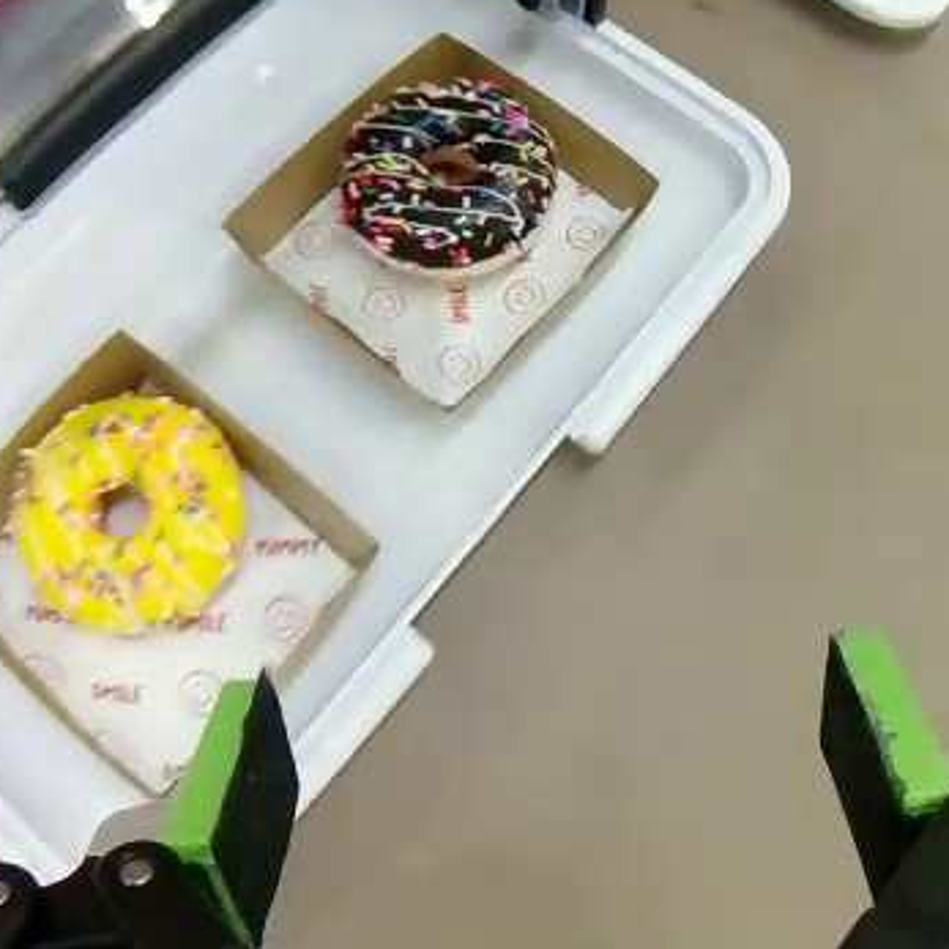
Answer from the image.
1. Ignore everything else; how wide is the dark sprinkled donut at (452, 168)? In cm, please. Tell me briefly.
About 9.0 cm, judging by the image.
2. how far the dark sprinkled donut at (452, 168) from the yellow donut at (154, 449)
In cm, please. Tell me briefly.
That's roughly 16.7 cm.
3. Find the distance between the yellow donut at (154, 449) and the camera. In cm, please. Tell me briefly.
Maybe 35.8 cm.
